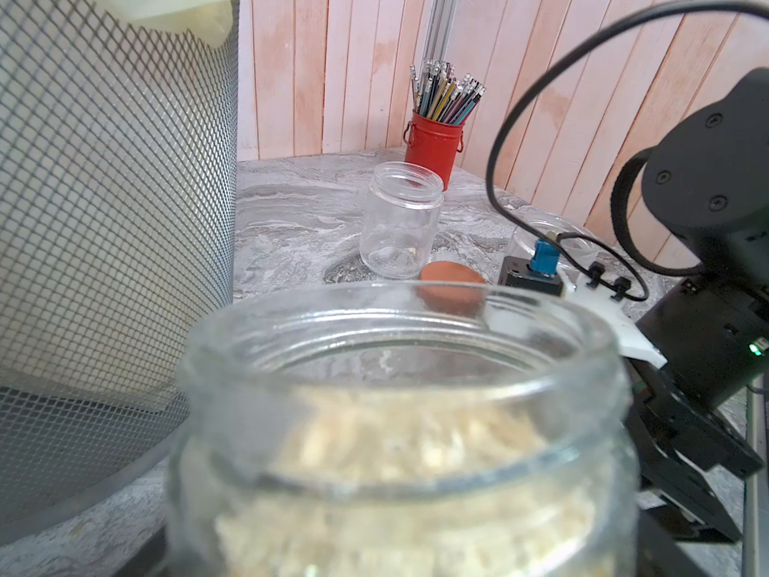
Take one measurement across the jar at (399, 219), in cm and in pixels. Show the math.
Physical span ≈ 7.8 cm
Endpoints: (363, 212), (436, 228)
Span in the image = sqrt((436 - 363)^2 + (228 - 212)^2) = 75 px
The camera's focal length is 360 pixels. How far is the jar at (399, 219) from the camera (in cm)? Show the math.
Distance = focal length * physical span / span in the image = 360 * 7.8 / 75 = 37.4 cm
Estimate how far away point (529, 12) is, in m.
0.69
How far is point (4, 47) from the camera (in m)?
0.08
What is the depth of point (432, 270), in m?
0.40
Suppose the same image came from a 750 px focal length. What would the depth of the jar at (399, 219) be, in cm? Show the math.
Distance = focal length * physical span / span in the image = 750 * 7.8 / 75 = 78.0 cm
